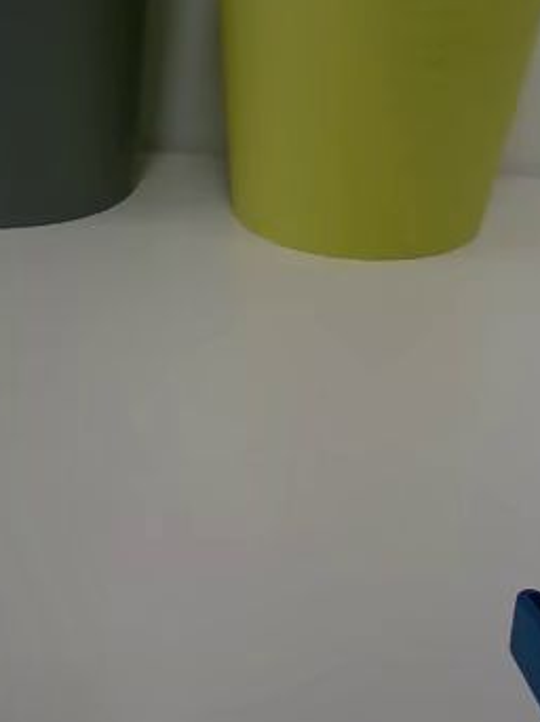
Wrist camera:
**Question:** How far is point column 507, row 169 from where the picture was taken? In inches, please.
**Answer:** Its depth is about 24.6 in.

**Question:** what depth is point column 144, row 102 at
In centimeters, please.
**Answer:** 61.1 cm or so.

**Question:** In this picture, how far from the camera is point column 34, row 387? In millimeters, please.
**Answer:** Point column 34, row 387 sits about 348 mm away.

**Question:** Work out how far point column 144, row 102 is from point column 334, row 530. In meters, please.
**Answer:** Somewhere around 0.427 m.

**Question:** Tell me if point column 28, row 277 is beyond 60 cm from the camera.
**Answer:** nope

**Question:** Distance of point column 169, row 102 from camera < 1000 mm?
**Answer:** yep

